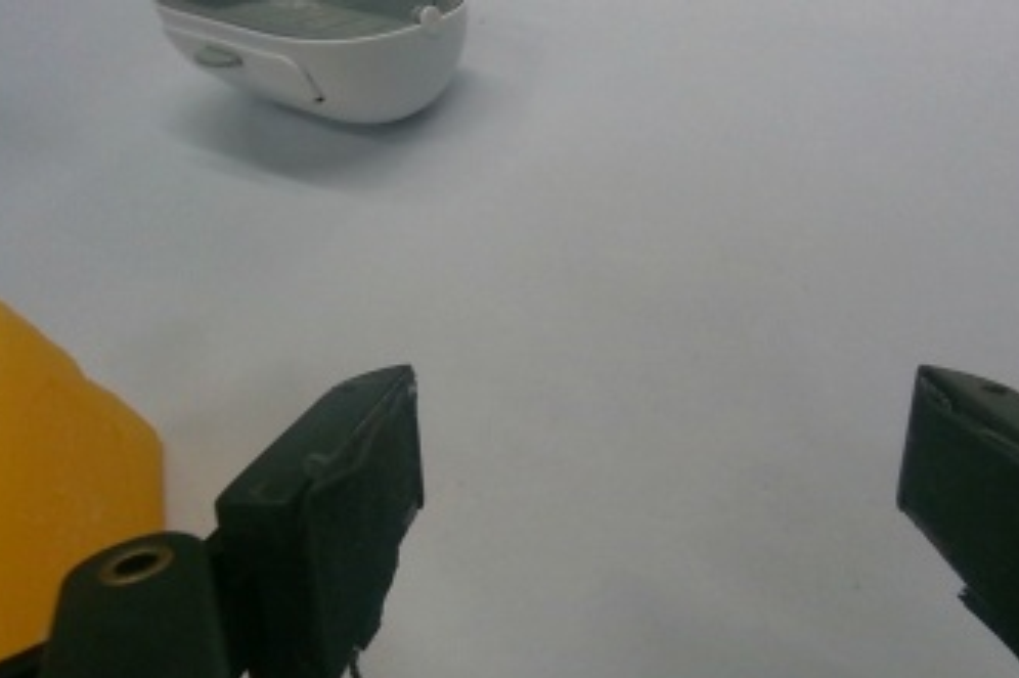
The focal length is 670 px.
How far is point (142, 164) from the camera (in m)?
0.29
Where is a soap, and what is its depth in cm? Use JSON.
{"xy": [32, 477], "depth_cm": 14.2}
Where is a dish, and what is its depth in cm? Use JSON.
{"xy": [323, 47], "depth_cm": 24.5}
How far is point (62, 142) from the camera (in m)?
0.31
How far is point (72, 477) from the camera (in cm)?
15.4
